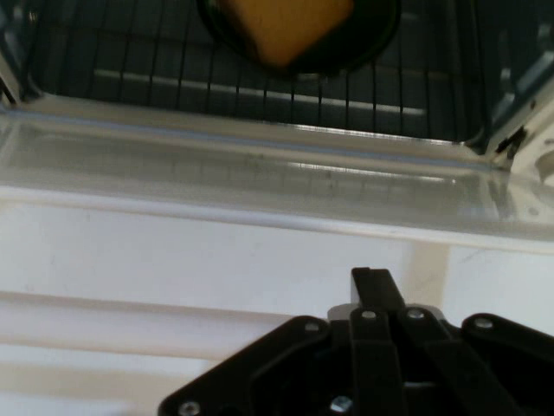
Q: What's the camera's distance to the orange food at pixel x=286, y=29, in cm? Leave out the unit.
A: 40.3
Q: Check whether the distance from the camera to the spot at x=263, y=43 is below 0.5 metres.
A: Yes.
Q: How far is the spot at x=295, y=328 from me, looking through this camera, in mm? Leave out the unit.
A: 131
